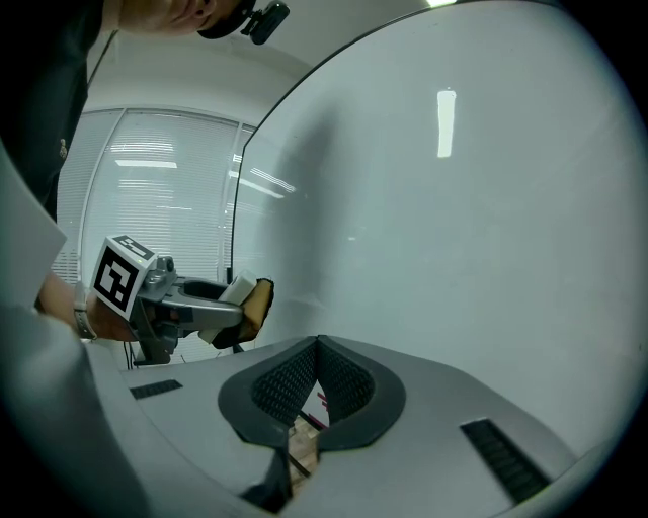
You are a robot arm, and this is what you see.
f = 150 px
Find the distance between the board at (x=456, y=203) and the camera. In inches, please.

4

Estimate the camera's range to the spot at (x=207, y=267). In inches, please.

37

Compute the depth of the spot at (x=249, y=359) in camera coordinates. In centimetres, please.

7

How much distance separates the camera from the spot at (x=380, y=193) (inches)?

7

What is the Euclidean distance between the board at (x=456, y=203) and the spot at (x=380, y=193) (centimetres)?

8

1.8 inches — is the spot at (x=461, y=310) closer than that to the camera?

Nope.

